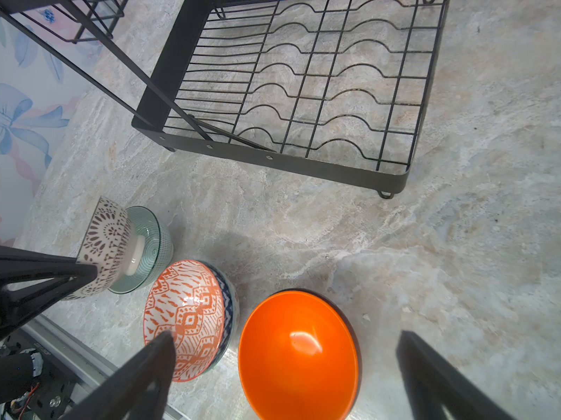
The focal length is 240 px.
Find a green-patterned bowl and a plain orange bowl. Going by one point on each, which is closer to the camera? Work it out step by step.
Green-patterned bowl: pixel (158, 250), depth ≈ 30.7 cm
Plain orange bowl: pixel (298, 357), depth ≈ 24.5 cm
Depths: 24.5 < 30.7
Answer: plain orange bowl
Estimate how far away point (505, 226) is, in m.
0.242
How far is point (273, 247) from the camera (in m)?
0.318
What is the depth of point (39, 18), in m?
0.542
